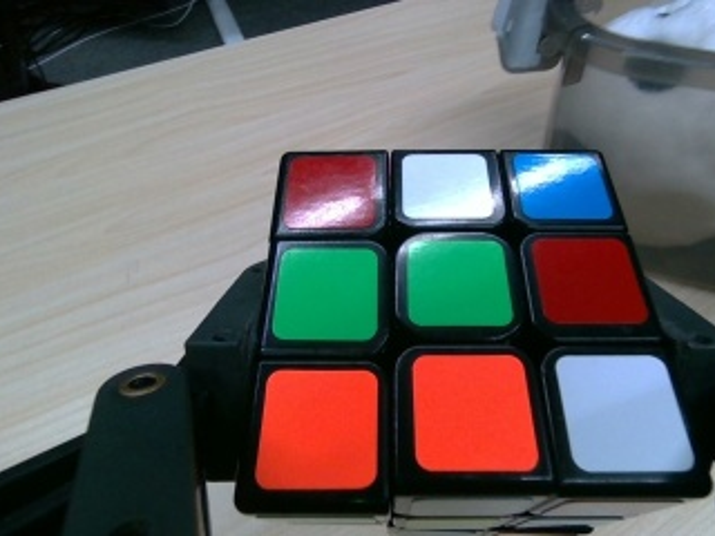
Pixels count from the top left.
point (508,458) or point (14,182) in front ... point (508,458)
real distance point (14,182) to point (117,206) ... 8 cm
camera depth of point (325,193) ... 9 cm
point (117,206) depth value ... 31 cm
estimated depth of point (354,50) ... 41 cm
